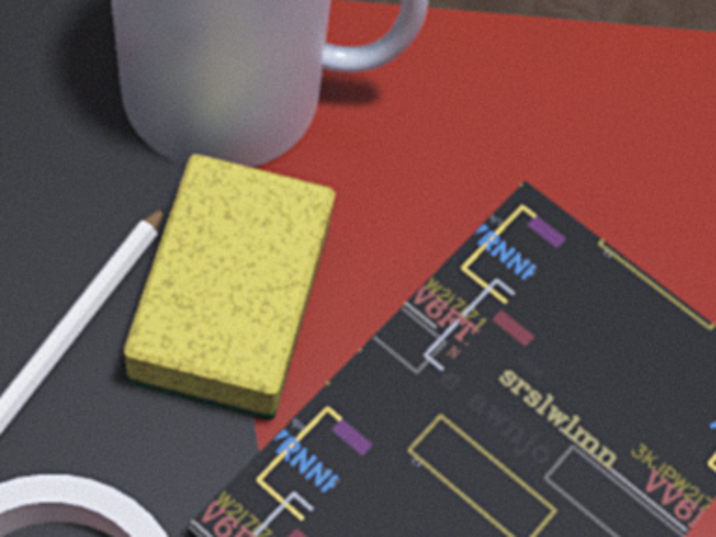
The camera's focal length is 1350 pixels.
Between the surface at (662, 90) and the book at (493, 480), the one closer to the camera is the book at (493, 480).
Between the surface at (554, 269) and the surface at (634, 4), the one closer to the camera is the surface at (554, 269).
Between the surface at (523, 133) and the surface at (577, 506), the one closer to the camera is the surface at (577, 506).
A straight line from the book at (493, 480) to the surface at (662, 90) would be 20.3 centimetres long.
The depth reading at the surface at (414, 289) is 53.7 centimetres.
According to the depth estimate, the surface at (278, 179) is 51.7 centimetres from the camera.
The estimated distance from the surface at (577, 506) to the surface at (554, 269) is 9.6 centimetres.
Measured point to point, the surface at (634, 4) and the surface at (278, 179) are 59.5 centimetres apart.
